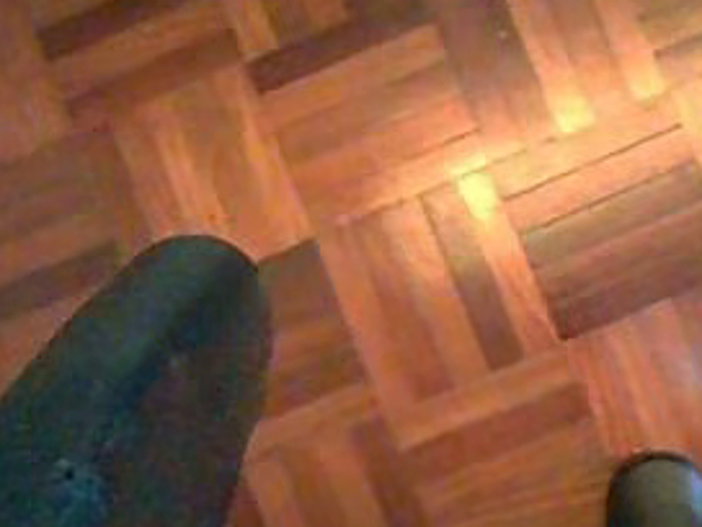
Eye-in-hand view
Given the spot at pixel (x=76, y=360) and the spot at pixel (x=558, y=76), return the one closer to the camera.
the spot at pixel (x=76, y=360)

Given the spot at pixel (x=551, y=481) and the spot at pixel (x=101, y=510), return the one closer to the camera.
the spot at pixel (x=101, y=510)

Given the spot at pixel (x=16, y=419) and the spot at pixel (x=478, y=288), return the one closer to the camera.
the spot at pixel (x=16, y=419)

